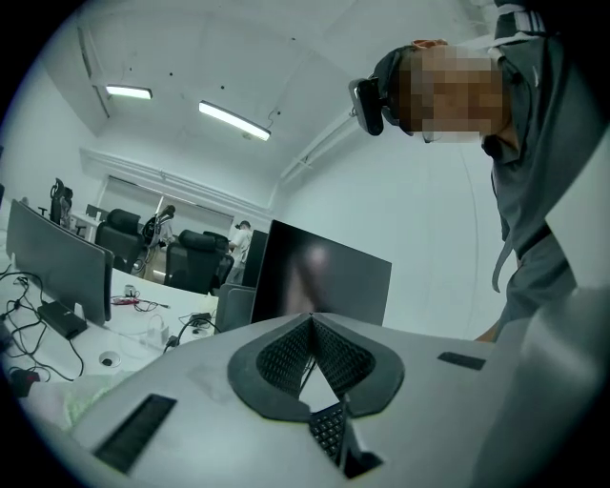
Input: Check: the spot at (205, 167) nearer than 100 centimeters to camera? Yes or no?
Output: no
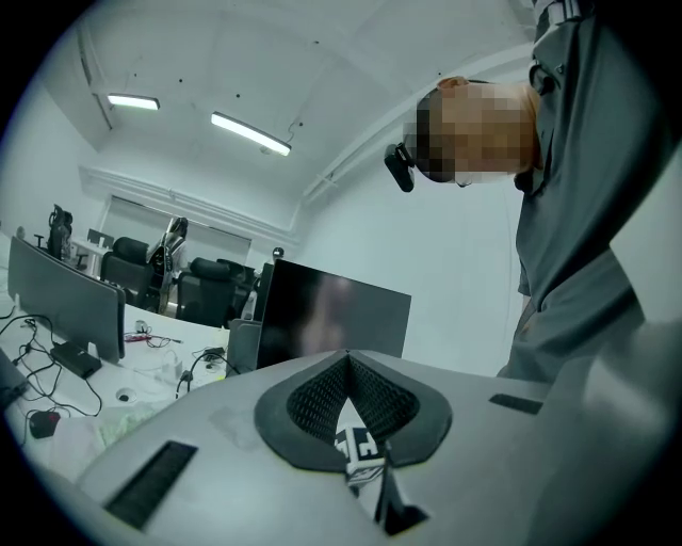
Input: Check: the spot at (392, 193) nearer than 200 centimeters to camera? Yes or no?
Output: yes
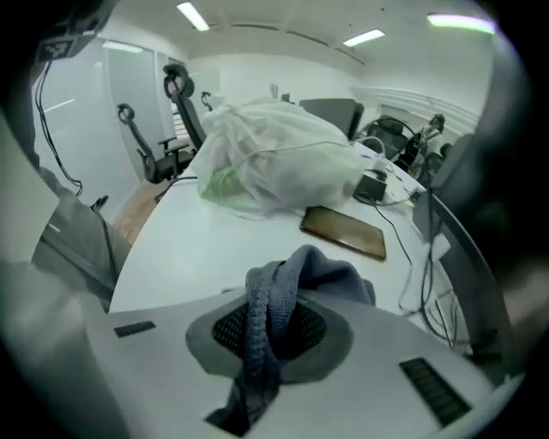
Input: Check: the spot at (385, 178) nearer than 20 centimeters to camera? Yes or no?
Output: no
